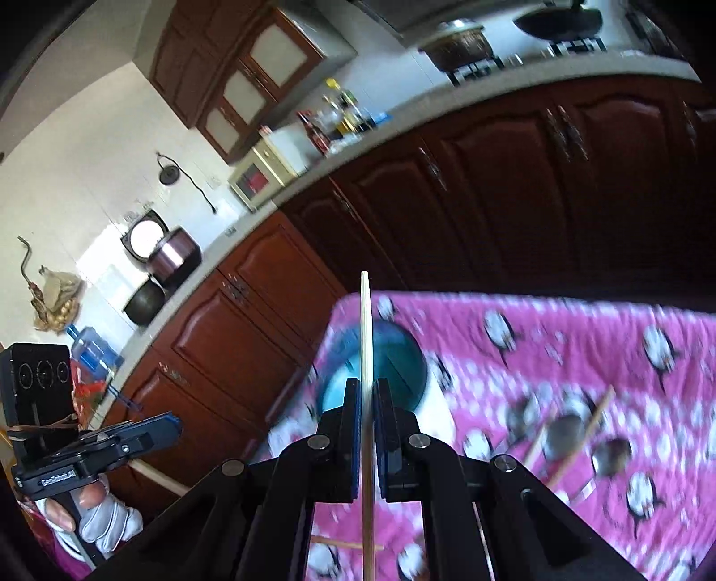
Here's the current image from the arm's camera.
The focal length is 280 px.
### In this picture, how far from the camera is the cloth at [582, 349]?
8.3 inches

### What's the camera depth reading for point [287, 477]?
2.5 inches

### Depth estimate for the teal cup at [389, 358], please.
11.1 inches

### What distance is point [253, 370] from the camera at?
45.4 inches

### how far apart the cloth at [582, 349] and the teal cup at [389, 358]
8.1 inches

### How far into the scene is point [186, 375], counting from the camera?
36.9 inches

